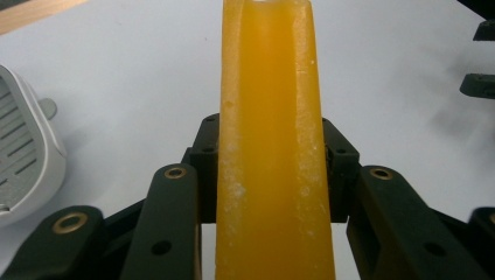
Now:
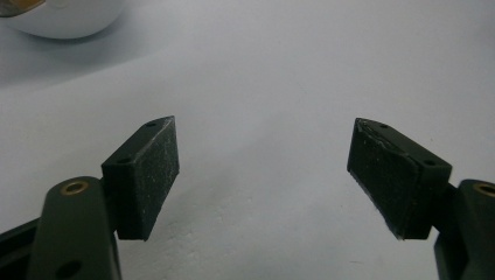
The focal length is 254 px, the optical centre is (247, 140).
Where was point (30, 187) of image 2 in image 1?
out of view
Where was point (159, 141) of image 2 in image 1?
on the gripper
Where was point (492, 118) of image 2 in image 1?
hidden
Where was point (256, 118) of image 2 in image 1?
hidden
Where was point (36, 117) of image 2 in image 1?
out of view
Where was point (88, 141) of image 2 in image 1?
out of view
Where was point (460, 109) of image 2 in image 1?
hidden
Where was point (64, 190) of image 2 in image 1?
on the gripper
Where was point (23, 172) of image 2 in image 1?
out of view
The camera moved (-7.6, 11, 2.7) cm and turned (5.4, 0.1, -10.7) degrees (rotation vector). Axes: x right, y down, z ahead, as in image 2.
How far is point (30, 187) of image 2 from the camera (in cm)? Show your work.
Same point in image 1: out of view, so can't triangulate
Depth ~ 12.5 cm
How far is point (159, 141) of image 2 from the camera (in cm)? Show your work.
Same point in image 1: it moves with the camera, so can't triangulate
Depth ~ 9.0 cm
